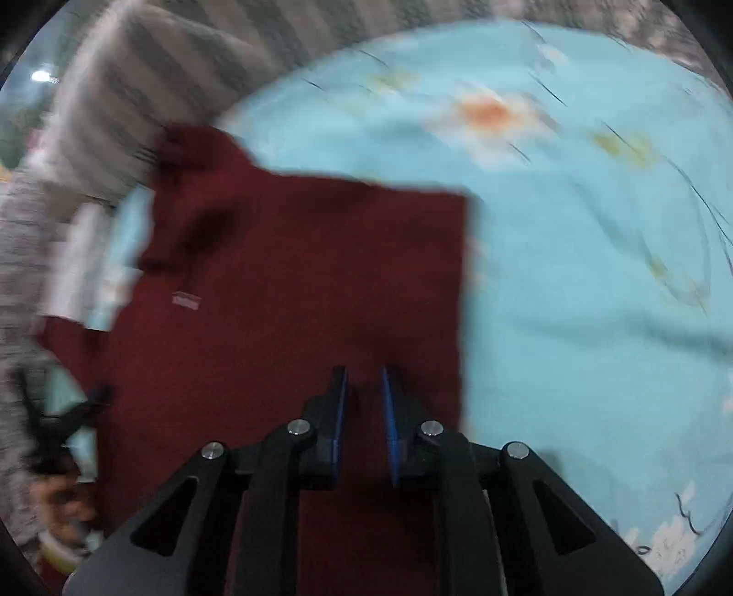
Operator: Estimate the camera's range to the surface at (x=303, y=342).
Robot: 154 mm
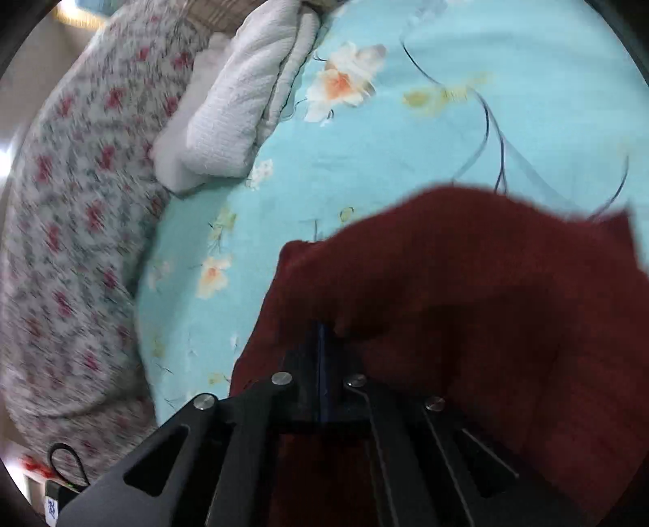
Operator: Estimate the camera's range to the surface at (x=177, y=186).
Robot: 385 mm
